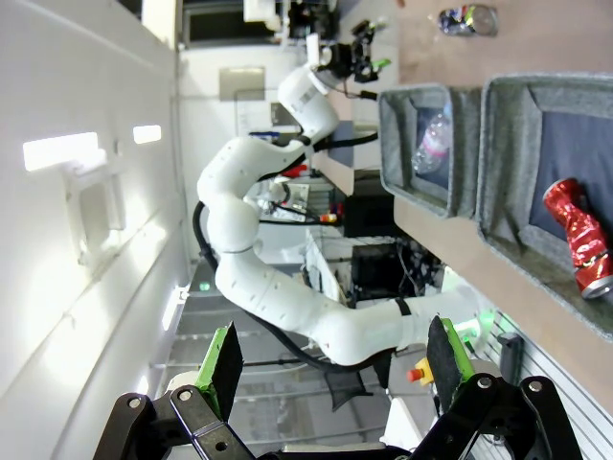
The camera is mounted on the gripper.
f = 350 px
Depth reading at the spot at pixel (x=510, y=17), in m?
0.377
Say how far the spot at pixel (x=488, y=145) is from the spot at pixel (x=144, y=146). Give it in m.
4.106
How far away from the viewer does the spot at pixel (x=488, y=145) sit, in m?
0.403
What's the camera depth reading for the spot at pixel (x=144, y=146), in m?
3.733
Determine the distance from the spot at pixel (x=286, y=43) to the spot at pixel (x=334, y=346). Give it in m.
4.509
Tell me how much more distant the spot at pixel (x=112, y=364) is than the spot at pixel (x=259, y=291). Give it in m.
1.803
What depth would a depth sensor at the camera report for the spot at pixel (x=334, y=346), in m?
0.687
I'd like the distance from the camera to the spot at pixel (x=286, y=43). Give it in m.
4.195
